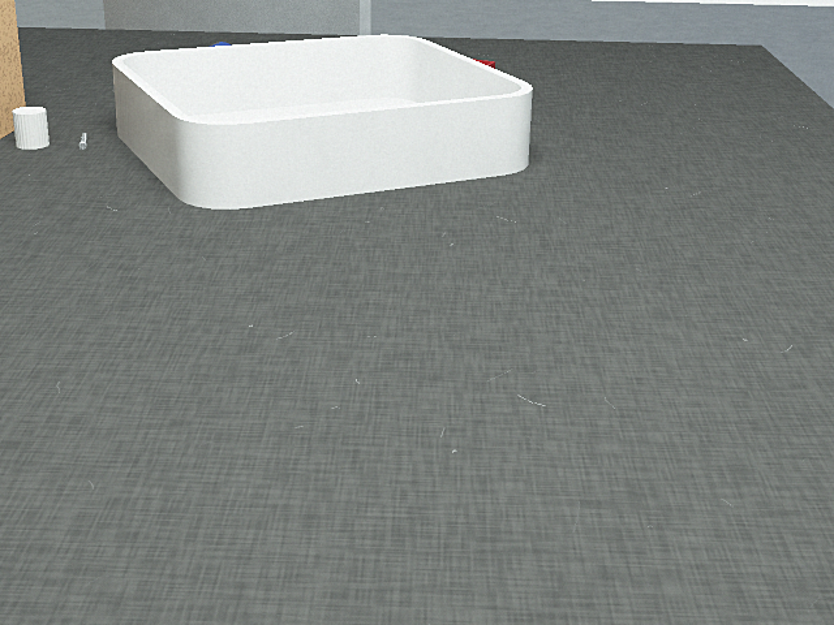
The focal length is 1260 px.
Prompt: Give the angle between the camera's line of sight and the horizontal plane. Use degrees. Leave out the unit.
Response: 23

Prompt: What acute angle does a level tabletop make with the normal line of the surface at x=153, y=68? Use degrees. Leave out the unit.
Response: 0

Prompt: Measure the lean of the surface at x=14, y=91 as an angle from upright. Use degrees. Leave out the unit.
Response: 0

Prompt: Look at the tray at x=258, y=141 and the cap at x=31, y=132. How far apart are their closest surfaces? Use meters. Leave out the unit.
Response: 0.043

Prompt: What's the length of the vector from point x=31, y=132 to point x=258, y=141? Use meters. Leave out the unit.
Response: 0.180

